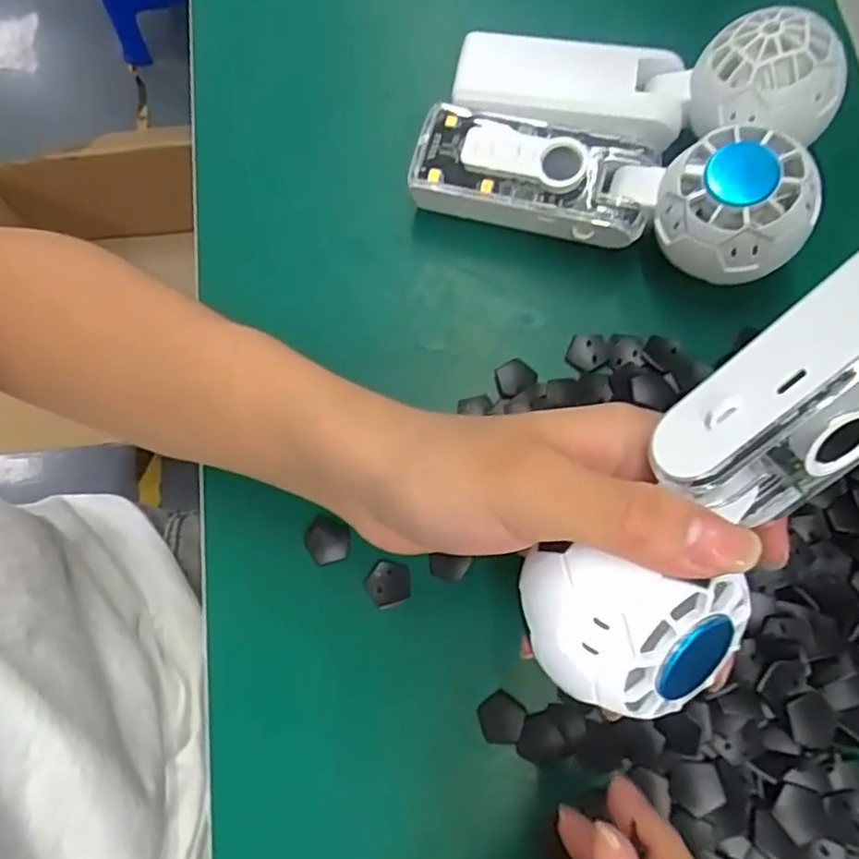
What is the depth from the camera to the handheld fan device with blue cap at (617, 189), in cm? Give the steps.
Edges: (406, 181), (820, 210)
Actual span across the view ~ 18.2 cm
Span in pixels = sqrt((820 - 406)**2 + (210 - 181)**2) = 415 px
Focal length ~ 680 px
Depth = focal length * actual span / span in pixels = 680 * 18.2 / 415 = 29.8 cm
